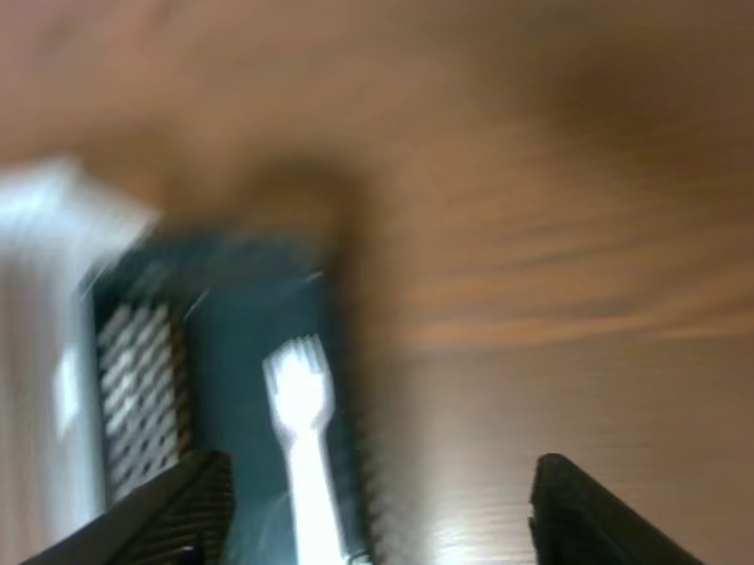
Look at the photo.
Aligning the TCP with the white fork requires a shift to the left.
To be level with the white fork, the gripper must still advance 205 mm.
